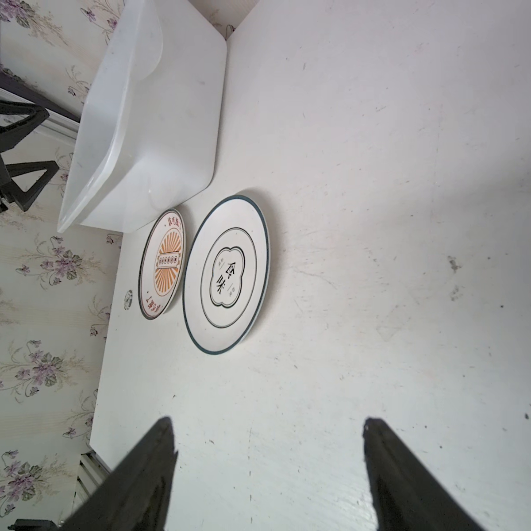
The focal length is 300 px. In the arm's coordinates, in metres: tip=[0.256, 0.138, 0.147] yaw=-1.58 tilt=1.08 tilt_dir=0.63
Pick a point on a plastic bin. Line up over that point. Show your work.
Plastic bin: pixel (143, 157)
Where the gripper would land: (432, 401)
Error right in the picture ≈ -0.261 m
Error up in the picture ≈ 0.257 m
Picture right, in the arm's axes = (cos(yaw), sin(yaw)) = (cos(-1.58), sin(-1.58)) = (-0.009, -1.000)
Picture up, in the arm's axes = (-sin(yaw), cos(yaw)) = (1.000, -0.009)
Move = error right · picture right + error up · picture up = -0.261 · (-0.009, -1.000) + 0.257 · (1.000, -0.009) = (0.259, 0.259) m
Goal = tip + move = (0.256, 0.138) + (0.259, 0.259) = (0.515, 0.397) m
Distance to move = √(0.259² + 0.259²) = 0.366 m
Lined up to begin with (within 0.02 m)? 0.366 ≥ 0.02, so no
